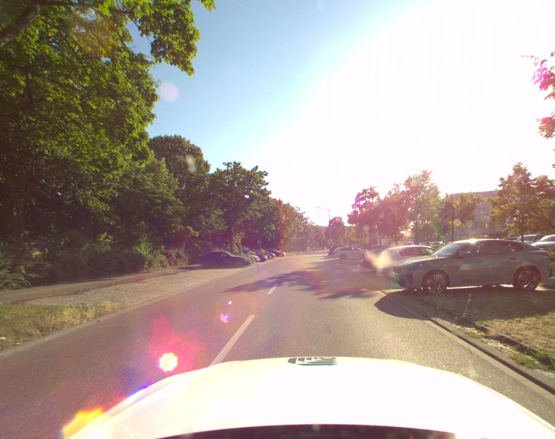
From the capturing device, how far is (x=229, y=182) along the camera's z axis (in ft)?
95.8

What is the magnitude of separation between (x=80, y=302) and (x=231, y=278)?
8009mm

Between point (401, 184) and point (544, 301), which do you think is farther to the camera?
point (401, 184)

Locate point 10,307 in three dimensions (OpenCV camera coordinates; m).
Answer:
(-6.97, 2.32, 8.49)

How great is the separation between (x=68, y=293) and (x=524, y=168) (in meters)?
26.6

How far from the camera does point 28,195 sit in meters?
17.5

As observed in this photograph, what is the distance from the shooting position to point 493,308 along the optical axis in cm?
581

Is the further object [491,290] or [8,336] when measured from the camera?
[491,290]

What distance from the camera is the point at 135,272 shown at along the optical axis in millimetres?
21790

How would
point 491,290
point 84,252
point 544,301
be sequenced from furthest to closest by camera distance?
point 84,252
point 491,290
point 544,301

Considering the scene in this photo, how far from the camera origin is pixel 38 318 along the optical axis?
24.5 ft

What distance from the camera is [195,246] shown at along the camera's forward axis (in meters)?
33.9

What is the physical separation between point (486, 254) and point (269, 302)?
643 cm

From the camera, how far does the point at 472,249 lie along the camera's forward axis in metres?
9.15

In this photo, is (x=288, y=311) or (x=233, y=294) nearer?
(x=288, y=311)

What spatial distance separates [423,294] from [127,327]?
7757mm

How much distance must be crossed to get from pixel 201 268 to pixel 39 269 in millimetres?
12921

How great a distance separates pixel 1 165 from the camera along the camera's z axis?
16805 mm

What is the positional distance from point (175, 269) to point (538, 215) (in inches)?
1055

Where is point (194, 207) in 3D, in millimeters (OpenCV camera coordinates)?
(-9453, -1193, 36051)

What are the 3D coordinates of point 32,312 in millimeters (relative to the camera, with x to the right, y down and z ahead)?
(-6127, 2350, 8065)

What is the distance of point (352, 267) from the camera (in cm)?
2060

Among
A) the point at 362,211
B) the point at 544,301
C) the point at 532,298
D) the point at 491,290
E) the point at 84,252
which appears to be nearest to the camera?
the point at 544,301
